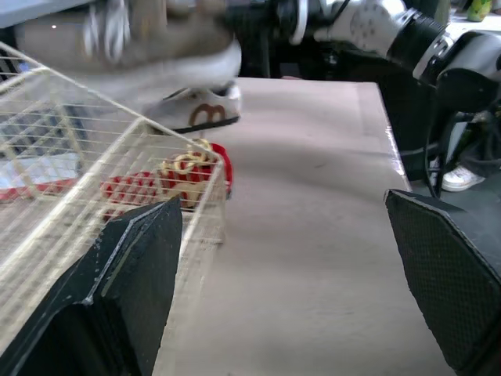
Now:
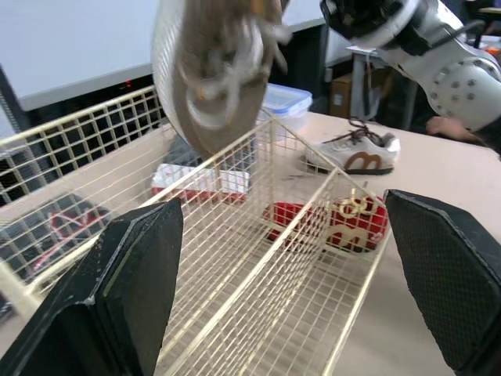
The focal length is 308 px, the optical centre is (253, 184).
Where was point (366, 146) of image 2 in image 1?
[207, 97]
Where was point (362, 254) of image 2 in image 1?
[208, 210]
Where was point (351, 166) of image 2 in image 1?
[195, 121]
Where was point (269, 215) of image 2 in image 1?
[103, 194]
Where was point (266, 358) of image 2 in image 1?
hidden
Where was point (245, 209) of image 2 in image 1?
[74, 196]
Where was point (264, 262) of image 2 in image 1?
[15, 254]
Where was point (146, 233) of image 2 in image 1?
on the gripper
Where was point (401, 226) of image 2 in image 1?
on the gripper
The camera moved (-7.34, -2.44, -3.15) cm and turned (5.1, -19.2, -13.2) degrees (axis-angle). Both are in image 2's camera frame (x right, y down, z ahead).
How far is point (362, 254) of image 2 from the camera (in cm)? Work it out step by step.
Same point in image 1: (208, 210)
Lens distortion: small
With the camera's turn undone = (208, 210) rotated by (-5.1, 19.2, 13.2) degrees = (303, 239)
Disparity in x = 303 - 362 = -59 px
Pixels from centre = 303 - 253 = 50 px
Depth = (focal length · move right - pixels from centre · move ahead) / disparity = (308 · (-7.34) - 50 · (-3.15)) / (-59) = (-2260.72 - (-157.5)) / (-59) = -2103.22 / (-59) = 35.6 cm
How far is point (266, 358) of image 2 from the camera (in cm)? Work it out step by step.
Same point in image 1: hidden, so can't triangulate
Estimated depth ≈ 27.8 cm
